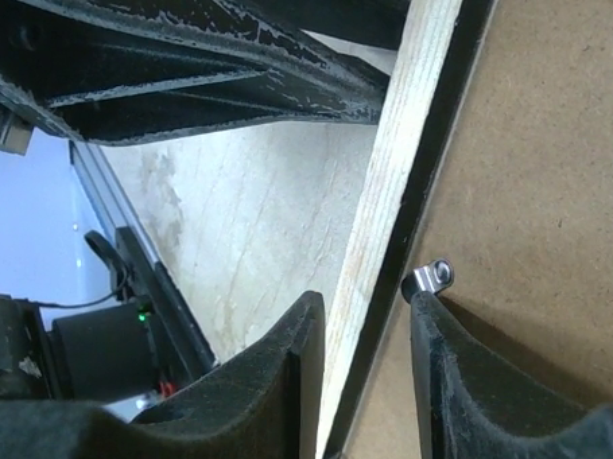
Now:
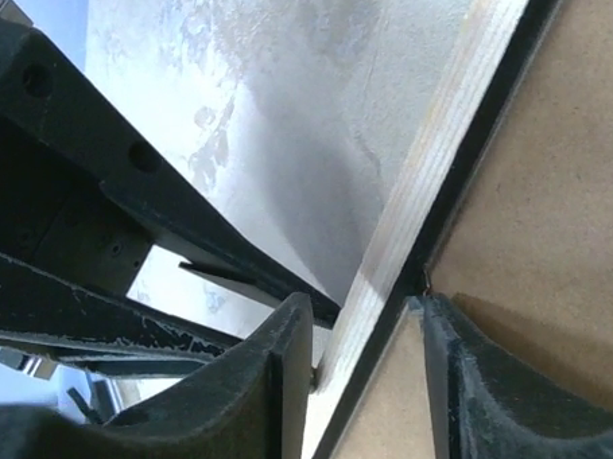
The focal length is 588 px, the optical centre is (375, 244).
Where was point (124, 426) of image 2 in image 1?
on the gripper
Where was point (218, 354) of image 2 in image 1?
on the gripper
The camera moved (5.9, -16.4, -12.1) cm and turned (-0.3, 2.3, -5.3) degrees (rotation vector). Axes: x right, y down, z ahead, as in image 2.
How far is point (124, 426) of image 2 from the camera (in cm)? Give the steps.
Match in image 1: it moves with the camera, so can't triangulate
Depth by eye ≈ 6.7 cm
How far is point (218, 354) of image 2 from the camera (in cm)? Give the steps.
Match in image 1: it moves with the camera, so can't triangulate
Depth by eye ≈ 9.9 cm
